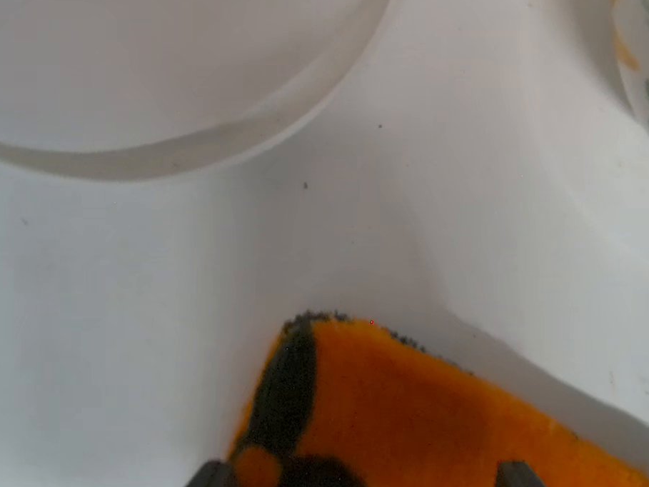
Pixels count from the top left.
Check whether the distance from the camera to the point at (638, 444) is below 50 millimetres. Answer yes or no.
No

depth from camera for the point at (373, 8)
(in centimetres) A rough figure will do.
11 centimetres

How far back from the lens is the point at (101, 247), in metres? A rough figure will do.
0.11 metres

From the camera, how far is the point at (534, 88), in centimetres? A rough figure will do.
12 centimetres

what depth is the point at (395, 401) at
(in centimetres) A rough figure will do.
11 centimetres

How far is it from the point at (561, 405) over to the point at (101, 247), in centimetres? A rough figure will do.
11 centimetres

